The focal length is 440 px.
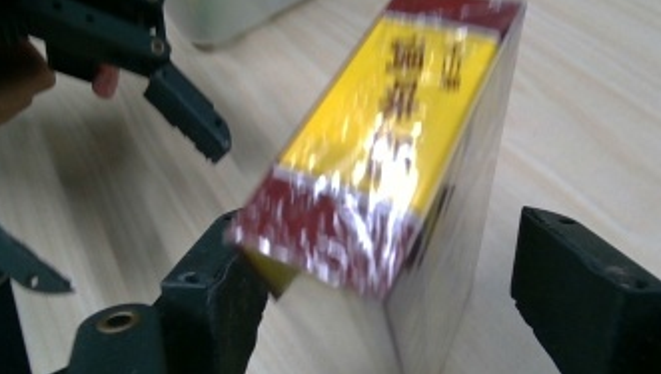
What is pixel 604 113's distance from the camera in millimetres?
205

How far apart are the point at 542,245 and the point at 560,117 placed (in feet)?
0.485

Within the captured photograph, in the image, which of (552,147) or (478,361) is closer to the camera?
(478,361)

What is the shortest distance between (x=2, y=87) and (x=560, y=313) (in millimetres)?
218

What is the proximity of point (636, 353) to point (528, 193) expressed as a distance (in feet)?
0.425

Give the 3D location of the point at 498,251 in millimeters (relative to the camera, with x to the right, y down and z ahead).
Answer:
(69, 26, 174)

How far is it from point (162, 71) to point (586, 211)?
7.15 inches

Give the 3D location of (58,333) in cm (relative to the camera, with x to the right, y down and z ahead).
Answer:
(-11.6, 6.2, 18.7)

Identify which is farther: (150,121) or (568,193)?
(150,121)

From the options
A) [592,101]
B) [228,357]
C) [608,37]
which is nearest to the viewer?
[228,357]

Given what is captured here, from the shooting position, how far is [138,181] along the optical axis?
0.230 m

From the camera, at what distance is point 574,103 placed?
0.695ft

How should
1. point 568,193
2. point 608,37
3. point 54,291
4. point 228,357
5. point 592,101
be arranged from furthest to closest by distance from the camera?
point 608,37, point 592,101, point 568,193, point 54,291, point 228,357

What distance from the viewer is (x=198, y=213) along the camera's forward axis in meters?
0.212

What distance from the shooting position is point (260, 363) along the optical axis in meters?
0.165

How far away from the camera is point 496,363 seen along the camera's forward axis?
5.93 inches

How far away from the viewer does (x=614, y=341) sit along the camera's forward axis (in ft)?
0.217

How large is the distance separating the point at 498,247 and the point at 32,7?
19.0cm

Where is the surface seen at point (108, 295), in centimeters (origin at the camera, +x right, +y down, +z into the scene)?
(-9.8, 4.8, 19.4)

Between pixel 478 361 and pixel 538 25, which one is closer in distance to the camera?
pixel 478 361

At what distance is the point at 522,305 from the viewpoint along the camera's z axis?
0.308 ft

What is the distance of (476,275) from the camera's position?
0.556ft

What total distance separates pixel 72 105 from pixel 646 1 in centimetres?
34.9
